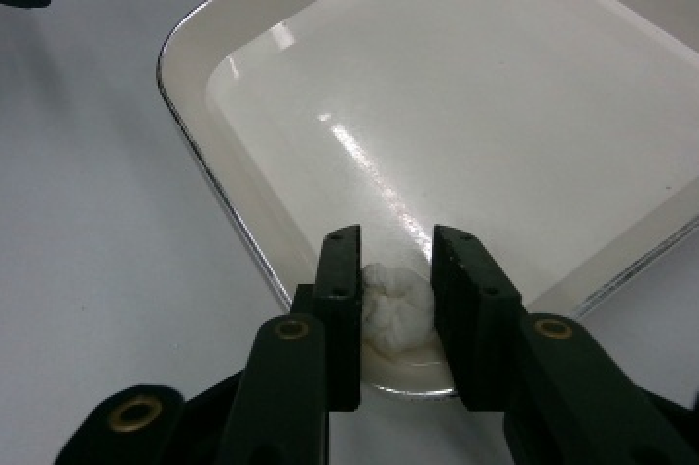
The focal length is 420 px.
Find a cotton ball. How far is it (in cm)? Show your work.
Pixel: (398, 298)
Endpoints: (398, 269), (398, 353)
Span in pixels = 353 - 269 = 84 px
Real span ≈ 1.8 cm
Distance from the camera = focal length · real span / span in pixels = 420 · 1.8 / 84 = 9.0 cm
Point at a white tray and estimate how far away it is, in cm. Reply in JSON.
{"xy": [524, 121], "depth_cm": 12.9}
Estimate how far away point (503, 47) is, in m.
0.141
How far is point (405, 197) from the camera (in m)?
0.124
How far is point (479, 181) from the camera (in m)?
0.123
